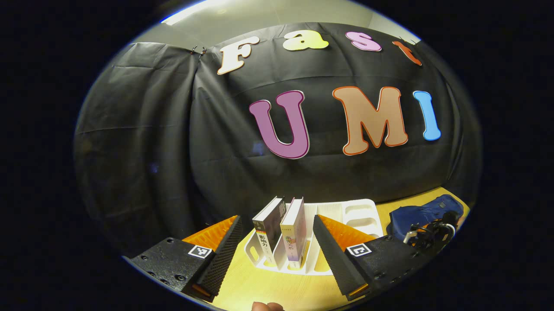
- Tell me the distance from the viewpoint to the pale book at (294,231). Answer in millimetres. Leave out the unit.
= 245
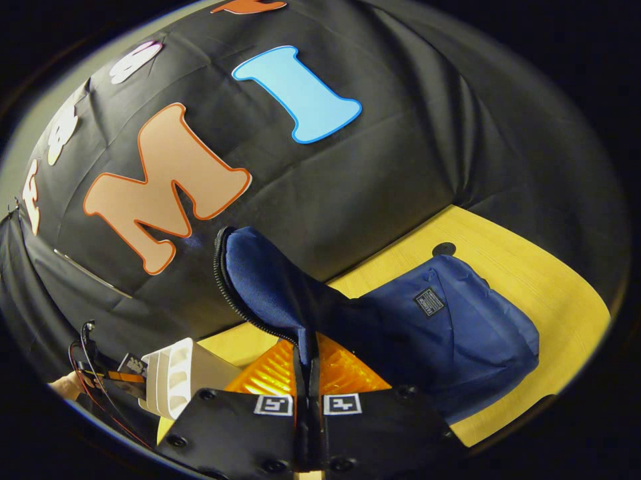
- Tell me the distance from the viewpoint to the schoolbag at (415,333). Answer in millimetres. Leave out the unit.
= 238
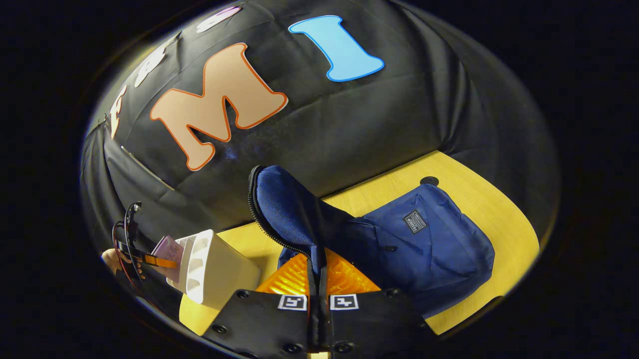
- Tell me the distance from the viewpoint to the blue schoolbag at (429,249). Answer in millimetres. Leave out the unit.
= 193
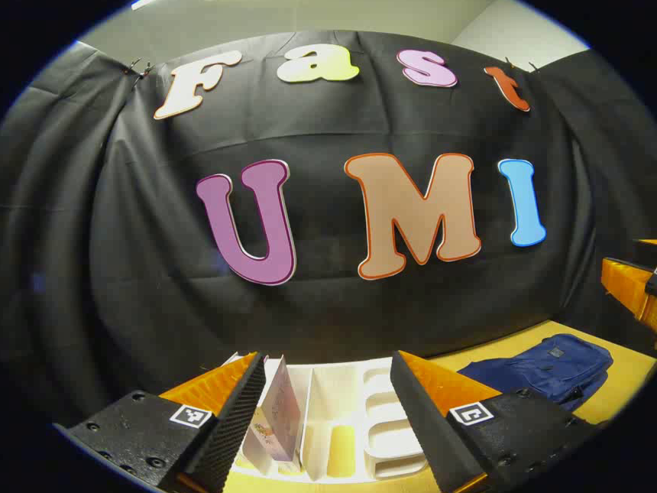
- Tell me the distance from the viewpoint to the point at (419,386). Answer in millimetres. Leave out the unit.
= 91
